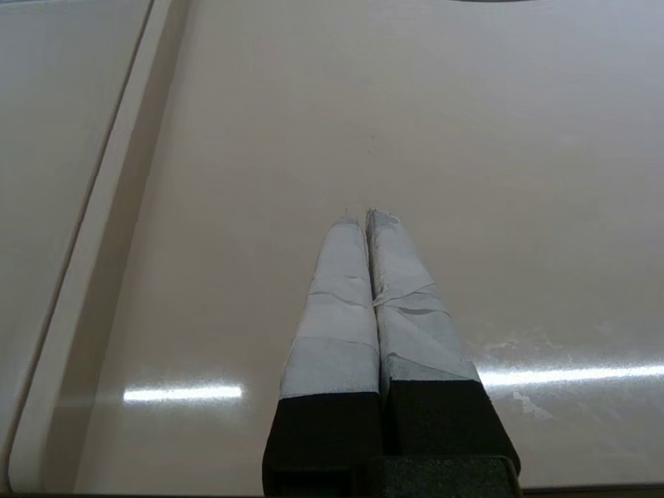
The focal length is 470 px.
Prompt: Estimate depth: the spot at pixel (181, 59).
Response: Roughly 38.6 cm.

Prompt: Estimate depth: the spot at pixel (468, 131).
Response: Roughly 30.5 cm.

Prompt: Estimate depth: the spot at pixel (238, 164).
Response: Roughly 30.8 cm.

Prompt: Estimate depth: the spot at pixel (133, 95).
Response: Roughly 32.8 cm.

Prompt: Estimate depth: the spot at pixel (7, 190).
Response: Roughly 31.1 cm.

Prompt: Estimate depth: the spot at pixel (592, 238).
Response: Roughly 25.1 cm.

